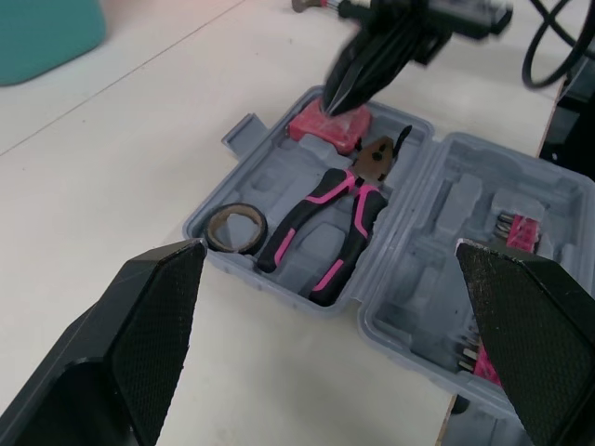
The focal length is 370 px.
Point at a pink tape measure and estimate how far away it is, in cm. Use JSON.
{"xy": [327, 128], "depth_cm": 30.6}
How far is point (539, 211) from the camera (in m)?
0.263
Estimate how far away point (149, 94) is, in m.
0.363
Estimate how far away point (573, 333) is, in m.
0.061
